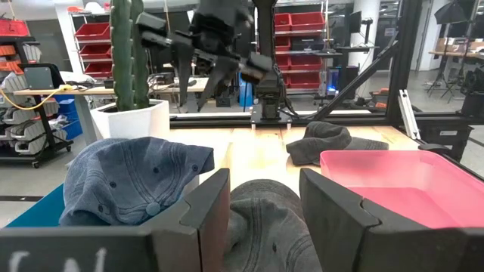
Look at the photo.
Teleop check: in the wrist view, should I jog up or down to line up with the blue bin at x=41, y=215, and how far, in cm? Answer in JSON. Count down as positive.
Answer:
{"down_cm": 14.6}
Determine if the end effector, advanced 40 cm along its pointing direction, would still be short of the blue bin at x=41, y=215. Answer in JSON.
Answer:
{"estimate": false}
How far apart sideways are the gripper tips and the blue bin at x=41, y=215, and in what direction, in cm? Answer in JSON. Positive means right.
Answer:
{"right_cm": -27.3}
